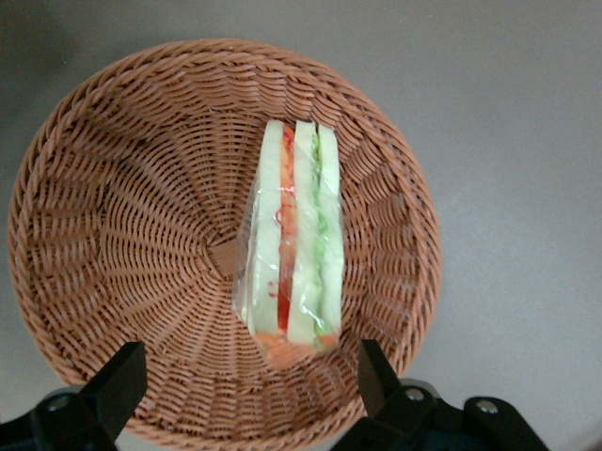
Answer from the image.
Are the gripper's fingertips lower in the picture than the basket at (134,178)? Yes.
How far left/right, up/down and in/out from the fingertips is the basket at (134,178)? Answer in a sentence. Move the gripper 4.6 inches to the left, 2.8 inches up and 5.1 inches forward.
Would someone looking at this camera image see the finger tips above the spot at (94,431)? Yes.
